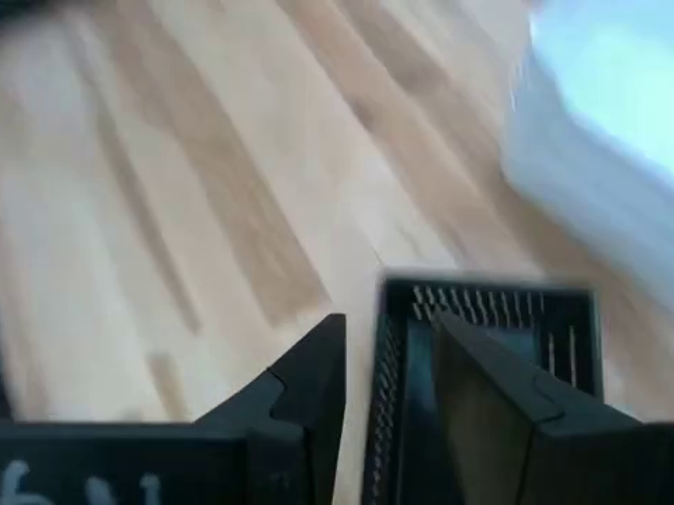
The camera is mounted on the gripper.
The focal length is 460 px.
Identify whichever of the surface at (198, 218) and the surface at (176, 389) lies farther from the camera.
Answer:
the surface at (198, 218)
Check whether the distance from the camera to the surface at (489, 201) is below 470 mm.
Answer:
yep
Give me the direct distance from the surface at (104, 177) to the surface at (245, 324). Use millimeters.
Answer:
190 mm
Which one's nearer, the surface at (104, 177) or the surface at (245, 324)?
Answer:
the surface at (245, 324)
Which is farther away in this picture, the surface at (226, 84) or the surface at (218, 309)?
Answer:
the surface at (226, 84)
